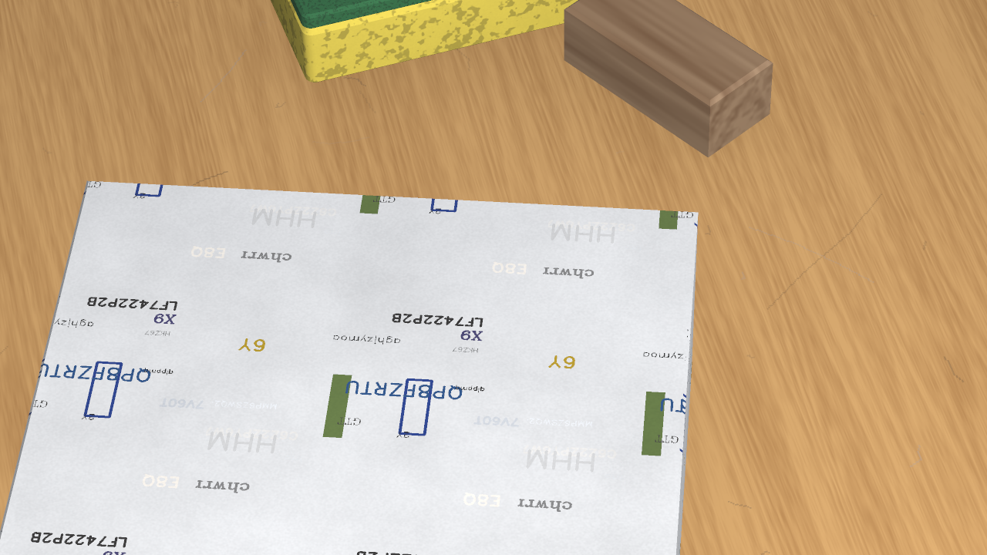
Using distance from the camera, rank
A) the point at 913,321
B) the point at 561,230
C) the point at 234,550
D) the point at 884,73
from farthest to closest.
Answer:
1. the point at 884,73
2. the point at 913,321
3. the point at 561,230
4. the point at 234,550

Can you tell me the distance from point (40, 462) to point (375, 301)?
0.102 meters

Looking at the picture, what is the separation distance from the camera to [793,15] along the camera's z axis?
107.4 cm

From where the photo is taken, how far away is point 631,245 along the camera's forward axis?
2.983ft

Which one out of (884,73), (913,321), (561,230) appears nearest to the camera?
(561,230)

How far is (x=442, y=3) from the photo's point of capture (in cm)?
104.7

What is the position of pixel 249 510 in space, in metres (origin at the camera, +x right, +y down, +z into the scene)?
(-0.062, 0.059, 0.845)

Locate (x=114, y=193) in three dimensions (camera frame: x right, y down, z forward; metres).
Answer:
(-0.105, -0.023, 0.926)

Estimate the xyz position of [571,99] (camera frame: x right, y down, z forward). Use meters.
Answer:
(0.025, -0.056, 1.048)

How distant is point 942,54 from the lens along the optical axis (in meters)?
1.060

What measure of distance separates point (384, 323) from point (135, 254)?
0.241 ft

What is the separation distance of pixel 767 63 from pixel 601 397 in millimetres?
190

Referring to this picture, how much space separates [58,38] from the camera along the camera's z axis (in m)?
1.072

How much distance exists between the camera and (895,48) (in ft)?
3.485

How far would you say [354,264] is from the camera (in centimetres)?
90.6

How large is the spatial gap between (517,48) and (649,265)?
17.9 centimetres

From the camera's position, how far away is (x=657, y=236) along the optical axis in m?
0.911

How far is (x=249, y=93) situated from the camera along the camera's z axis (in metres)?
1.052

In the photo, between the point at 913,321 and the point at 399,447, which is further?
the point at 913,321

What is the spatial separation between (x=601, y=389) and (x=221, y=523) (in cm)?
10.7

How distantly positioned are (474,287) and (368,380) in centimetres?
4.4
